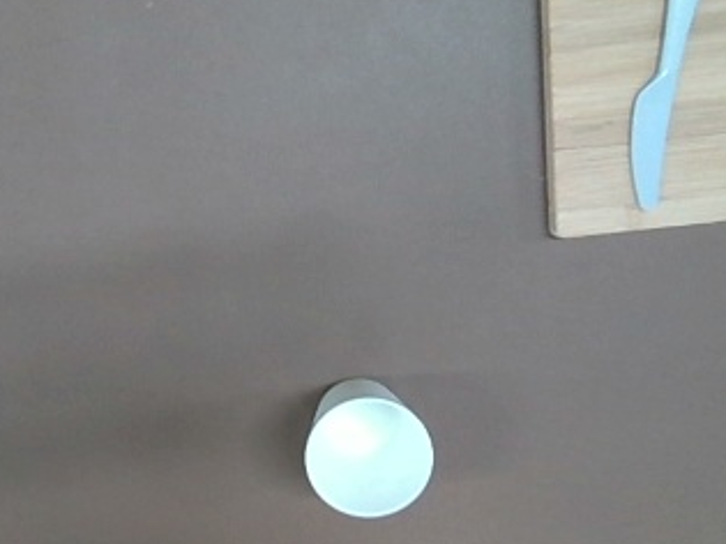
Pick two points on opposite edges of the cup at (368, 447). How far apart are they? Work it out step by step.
Actual size ~ 7.5 cm
Edge pixels: (320, 496), (408, 408)
Size in pixels = sqrt((408 - 320)**2 + (496 - 408)**2) = 124 px
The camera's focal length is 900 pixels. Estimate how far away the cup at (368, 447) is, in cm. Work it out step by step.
Depth = focal length * actual size / size in pixels = 900 * 7.5 / 124 = 54.4 cm
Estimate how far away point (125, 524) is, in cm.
64.4
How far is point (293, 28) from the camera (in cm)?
55.1
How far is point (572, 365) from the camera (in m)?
0.599
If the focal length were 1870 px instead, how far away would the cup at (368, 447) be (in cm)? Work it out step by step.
Depth = focal length * actual size / size in pixels = 1870 * 7.5 / 124 = 113.1 cm
